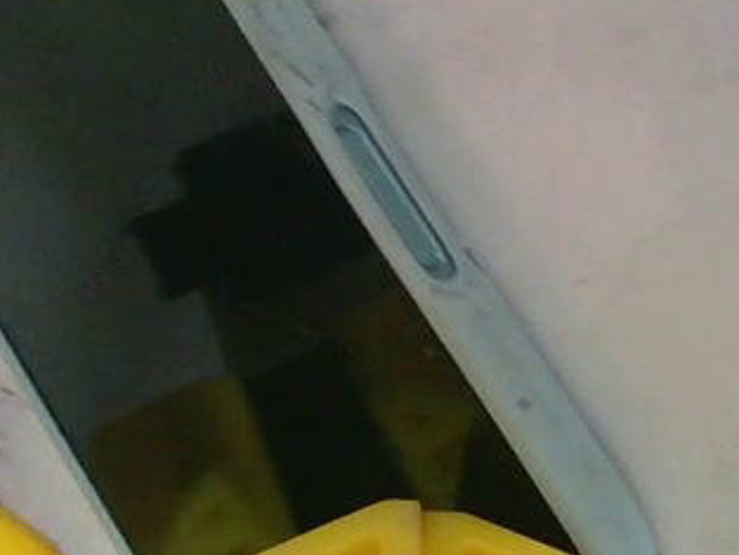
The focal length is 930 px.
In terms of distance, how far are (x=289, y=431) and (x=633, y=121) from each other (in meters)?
0.06

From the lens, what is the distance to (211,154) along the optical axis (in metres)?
0.11

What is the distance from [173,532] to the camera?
5.37 inches

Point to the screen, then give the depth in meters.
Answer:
(67, 100), 0.128 meters

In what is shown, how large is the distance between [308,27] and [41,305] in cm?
7.2

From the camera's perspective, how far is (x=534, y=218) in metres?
0.09

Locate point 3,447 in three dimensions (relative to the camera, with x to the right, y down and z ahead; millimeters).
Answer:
(-65, 30, 171)

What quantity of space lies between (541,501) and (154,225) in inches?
2.46

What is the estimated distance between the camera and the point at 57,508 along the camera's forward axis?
166mm

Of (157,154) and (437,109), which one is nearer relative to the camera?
(437,109)

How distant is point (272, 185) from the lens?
11.0 cm

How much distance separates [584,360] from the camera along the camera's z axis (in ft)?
0.32

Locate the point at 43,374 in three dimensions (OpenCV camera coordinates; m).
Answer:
(-0.052, 0.015, 0.153)

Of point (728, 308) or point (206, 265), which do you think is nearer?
point (728, 308)

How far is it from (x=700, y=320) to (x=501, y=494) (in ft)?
0.09

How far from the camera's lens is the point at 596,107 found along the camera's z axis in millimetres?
87

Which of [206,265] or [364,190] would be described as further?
[206,265]

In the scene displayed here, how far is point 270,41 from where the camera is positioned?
0.330 ft
